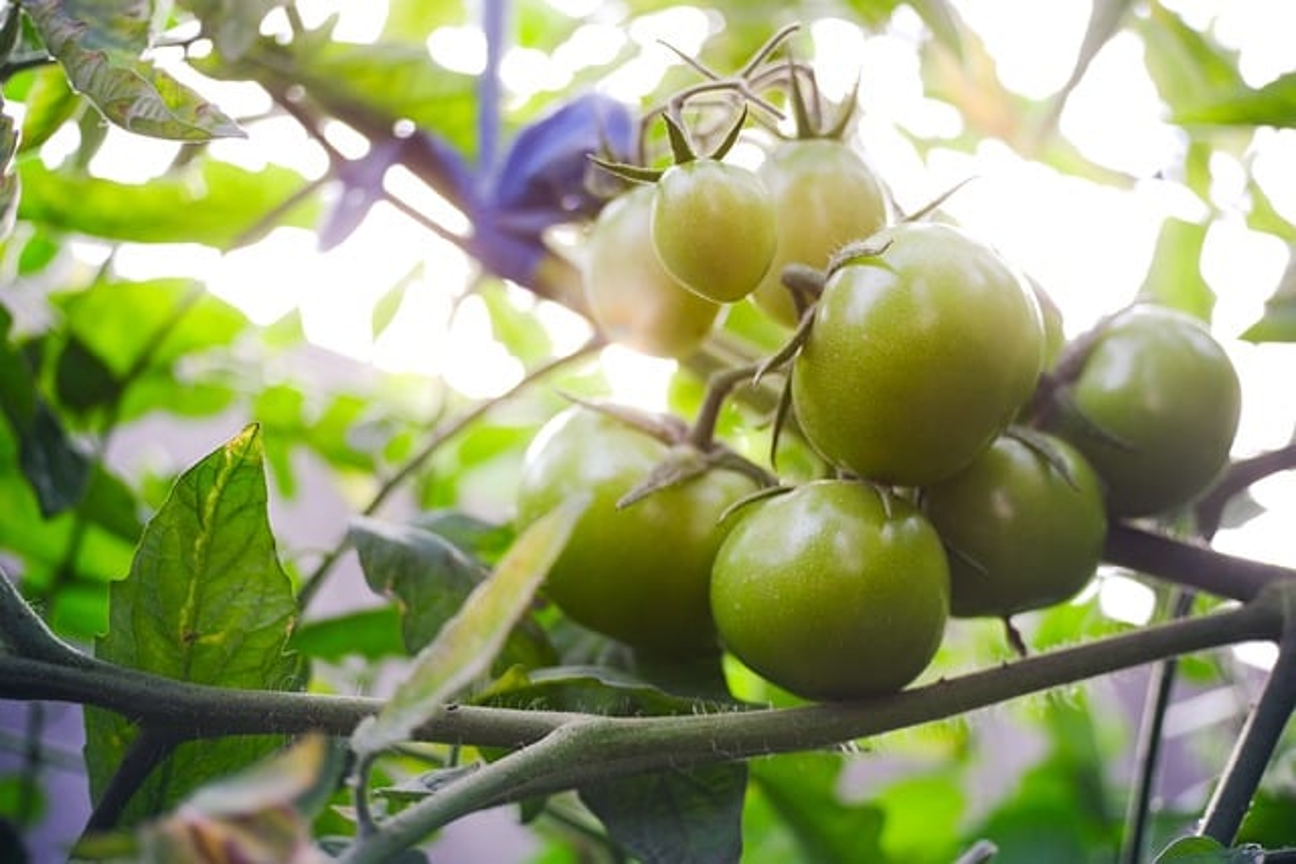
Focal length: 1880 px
<question>If you measured from the camera, would the tomato calyx seen at (677,454) or the tomato leaf seen at (199,618) be closer?
A. the tomato calyx B. the tomato leaf</question>
<answer>B. the tomato leaf</answer>
<question>What depth would a depth sensor at the camera report for the cluster of green tomatoes seen at (883,423)?
A. 74 millimetres B. 334 millimetres C. 711 millimetres D. 157 millimetres</question>
<answer>B. 334 millimetres</answer>
<question>Camera distance of the green tomato seen at (916,357)?
A. 330 millimetres B. 135 millimetres C. 211 millimetres</question>
<answer>A. 330 millimetres</answer>
<question>What's nearer the camera in this picture, the spot at pixel (570,436) or the spot at pixel (108,227)?
A. the spot at pixel (108,227) B. the spot at pixel (570,436)</question>
<answer>B. the spot at pixel (570,436)</answer>
<question>distance camera the spot at pixel (843,316)
A. 471 millimetres B. 334 millimetres</question>
<answer>B. 334 millimetres</answer>
<question>What depth does the camera see the spot at pixel (865,189) at?
A. 805 millimetres B. 372 millimetres</question>
<answer>B. 372 millimetres</answer>
